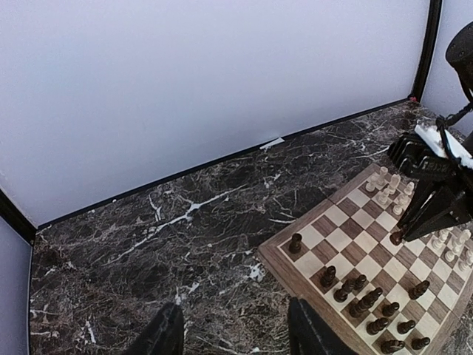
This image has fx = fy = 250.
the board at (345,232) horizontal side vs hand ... Right.
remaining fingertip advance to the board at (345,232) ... 21.9 cm.
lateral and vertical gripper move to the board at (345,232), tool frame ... Right: 16.5 cm, then down: 12.4 cm.
